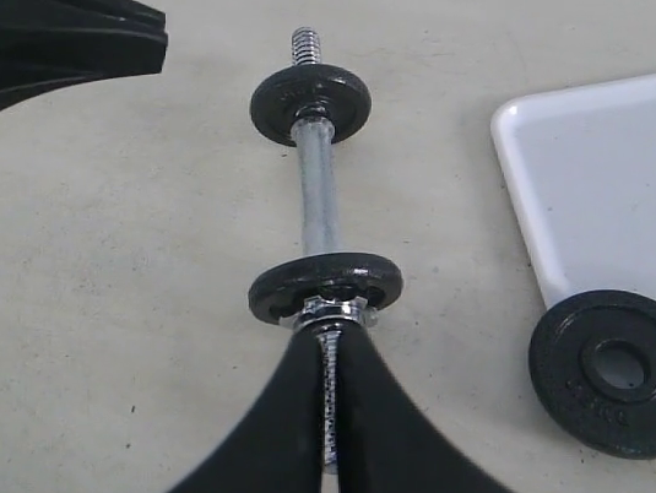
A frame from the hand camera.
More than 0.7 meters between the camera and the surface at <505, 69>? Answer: no
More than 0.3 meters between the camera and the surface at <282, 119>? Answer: yes
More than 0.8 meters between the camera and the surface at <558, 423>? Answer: no
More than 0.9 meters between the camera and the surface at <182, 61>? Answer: no
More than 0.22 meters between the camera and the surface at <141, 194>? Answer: yes
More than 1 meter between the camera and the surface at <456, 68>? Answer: no
